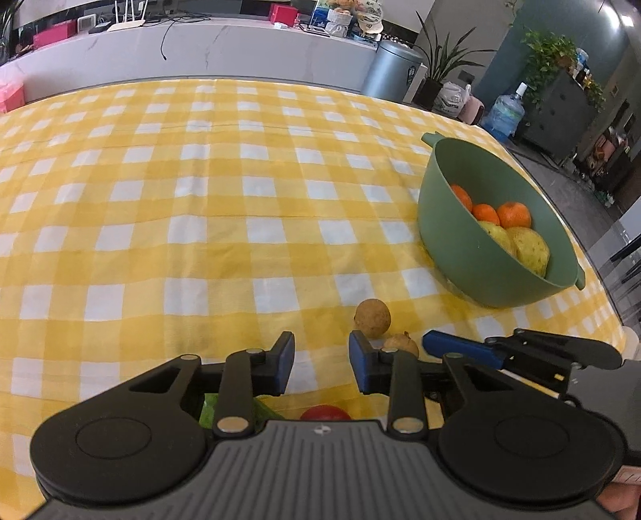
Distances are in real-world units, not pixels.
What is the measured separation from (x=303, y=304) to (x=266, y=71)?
1.591 m

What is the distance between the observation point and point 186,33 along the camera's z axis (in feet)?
3.293

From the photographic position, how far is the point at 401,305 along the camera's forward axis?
0.231 metres

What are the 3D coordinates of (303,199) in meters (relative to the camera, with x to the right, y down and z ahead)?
(-0.017, -0.063, 0.270)

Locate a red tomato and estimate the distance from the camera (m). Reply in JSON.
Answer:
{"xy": [325, 412], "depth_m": 0.147}

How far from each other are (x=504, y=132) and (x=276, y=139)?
8.198ft

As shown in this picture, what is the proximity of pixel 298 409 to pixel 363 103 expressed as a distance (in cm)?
48.1

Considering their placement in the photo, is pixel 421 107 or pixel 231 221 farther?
pixel 421 107

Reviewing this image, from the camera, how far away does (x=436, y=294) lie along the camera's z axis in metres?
0.247

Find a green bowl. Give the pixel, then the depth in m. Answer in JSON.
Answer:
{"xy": [472, 264], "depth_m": 0.212}

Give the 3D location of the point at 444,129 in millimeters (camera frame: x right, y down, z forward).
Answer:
(241, -272, 510)

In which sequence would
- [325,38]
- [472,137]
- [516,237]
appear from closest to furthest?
1. [516,237]
2. [472,137]
3. [325,38]

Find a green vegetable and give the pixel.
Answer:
[210,407]

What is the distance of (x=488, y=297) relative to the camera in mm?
228

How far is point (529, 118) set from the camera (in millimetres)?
1955

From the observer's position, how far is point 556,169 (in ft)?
8.082

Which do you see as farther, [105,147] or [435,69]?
[435,69]

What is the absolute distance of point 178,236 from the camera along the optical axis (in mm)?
208

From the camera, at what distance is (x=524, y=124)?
2025mm

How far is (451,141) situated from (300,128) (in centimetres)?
18.3
